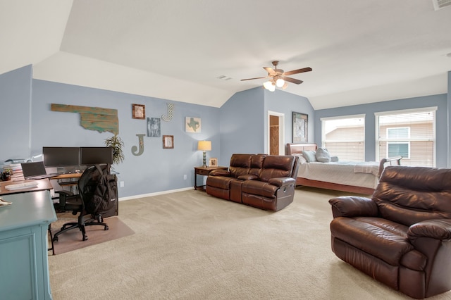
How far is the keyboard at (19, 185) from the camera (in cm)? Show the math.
Edges: (5, 188), (38, 183)
Real size ≈ 36.2 cm
Apparent size = √((38 - 5)² + (188 - 183)²) = 33 px
Focal length ≈ 220 px
Depth = focal length · real size / apparent size = 220 · 36.2 / 33 = 241.3 cm
